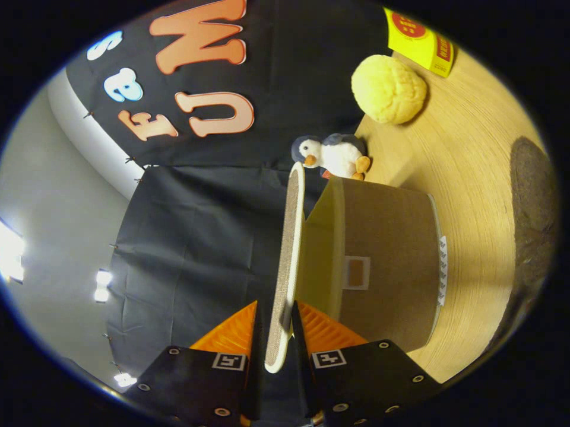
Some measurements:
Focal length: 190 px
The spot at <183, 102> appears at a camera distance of 58.7 cm.
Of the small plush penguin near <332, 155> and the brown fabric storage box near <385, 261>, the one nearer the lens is the brown fabric storage box.
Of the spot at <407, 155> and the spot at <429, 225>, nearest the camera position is the spot at <429, 225>.
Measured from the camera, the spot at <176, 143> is 89.5 cm away.
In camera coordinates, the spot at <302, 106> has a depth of 61.2 cm.
